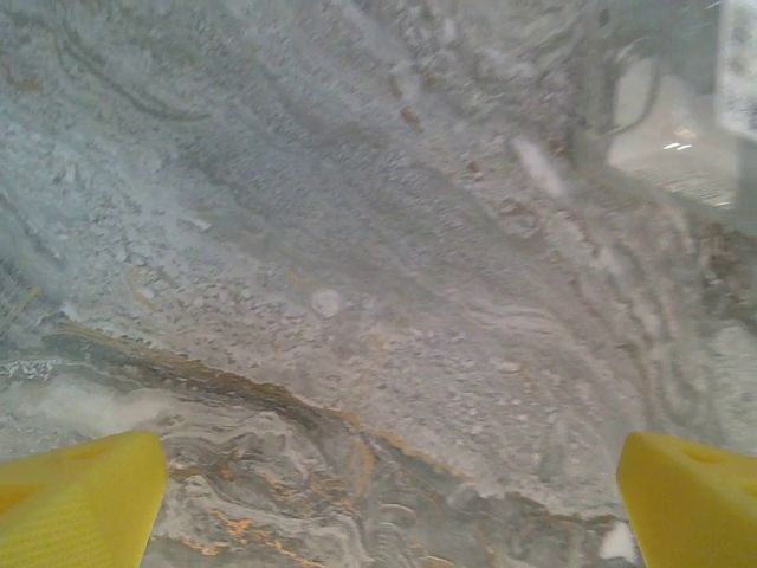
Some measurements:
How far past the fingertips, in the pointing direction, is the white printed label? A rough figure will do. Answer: About 13 cm
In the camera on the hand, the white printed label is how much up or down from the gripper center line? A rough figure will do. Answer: Up by 8 cm
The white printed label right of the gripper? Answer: Yes
